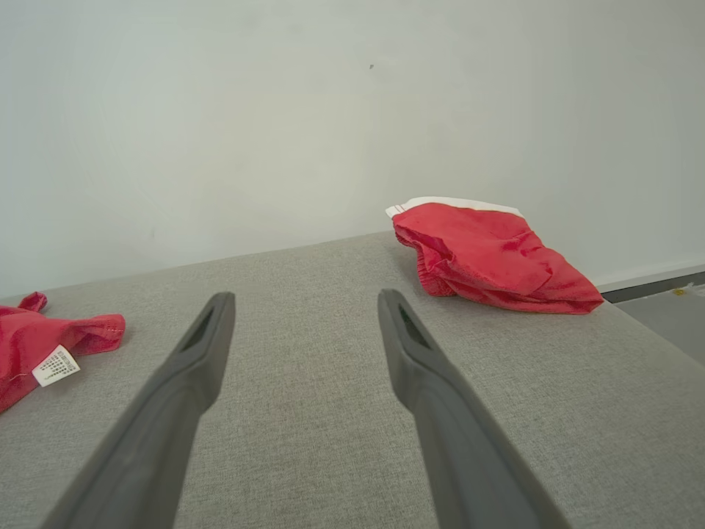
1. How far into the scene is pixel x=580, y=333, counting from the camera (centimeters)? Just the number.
29.1
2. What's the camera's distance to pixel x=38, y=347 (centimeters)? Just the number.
24.2
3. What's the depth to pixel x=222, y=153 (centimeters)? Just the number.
55.3
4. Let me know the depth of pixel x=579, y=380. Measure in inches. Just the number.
9.7
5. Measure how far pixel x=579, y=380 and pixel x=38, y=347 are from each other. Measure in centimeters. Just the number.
38.7
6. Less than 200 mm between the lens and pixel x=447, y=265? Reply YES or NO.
NO
